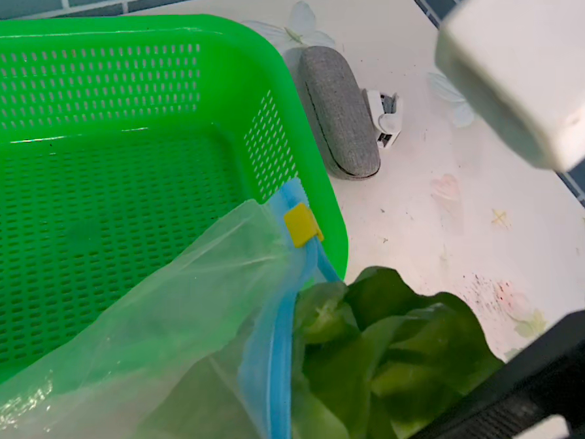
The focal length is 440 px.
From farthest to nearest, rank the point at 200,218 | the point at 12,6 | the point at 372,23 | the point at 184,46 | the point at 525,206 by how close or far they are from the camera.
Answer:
the point at 372,23
the point at 525,206
the point at 12,6
the point at 200,218
the point at 184,46

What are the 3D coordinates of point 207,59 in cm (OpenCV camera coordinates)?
(-7.5, -13.0, 38.2)

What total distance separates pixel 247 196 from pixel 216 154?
0.051 metres

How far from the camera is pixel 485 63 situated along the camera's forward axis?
0.209 ft

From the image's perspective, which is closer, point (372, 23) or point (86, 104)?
point (86, 104)

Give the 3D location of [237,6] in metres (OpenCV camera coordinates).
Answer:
(-0.067, -0.241, 0.530)

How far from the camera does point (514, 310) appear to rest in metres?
0.437

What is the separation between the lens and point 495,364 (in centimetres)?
14.0

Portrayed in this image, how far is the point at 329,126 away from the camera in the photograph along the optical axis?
0.435m

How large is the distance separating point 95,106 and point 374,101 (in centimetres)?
28.1

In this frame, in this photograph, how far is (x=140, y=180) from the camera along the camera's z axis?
0.400 meters

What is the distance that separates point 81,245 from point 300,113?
0.207 meters

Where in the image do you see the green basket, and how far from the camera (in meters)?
(16, 34), 0.322 meters

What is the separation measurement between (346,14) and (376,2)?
5.8 centimetres

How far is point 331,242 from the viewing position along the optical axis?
0.309 metres

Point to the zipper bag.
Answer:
[83,372]

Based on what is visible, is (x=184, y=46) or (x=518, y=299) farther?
(x=518, y=299)

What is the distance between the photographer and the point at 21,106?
1.197 feet

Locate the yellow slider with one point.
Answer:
[302,225]

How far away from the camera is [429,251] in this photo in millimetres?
442
